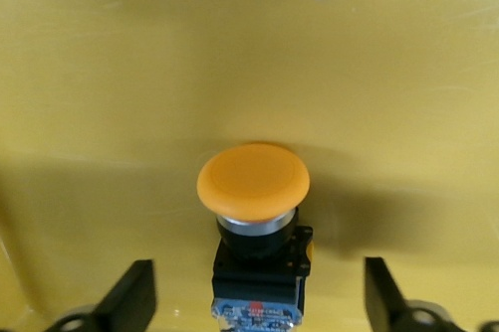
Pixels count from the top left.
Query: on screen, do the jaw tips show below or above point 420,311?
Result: Above
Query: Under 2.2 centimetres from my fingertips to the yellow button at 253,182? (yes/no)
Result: No
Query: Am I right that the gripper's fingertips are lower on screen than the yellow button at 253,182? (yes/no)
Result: Yes
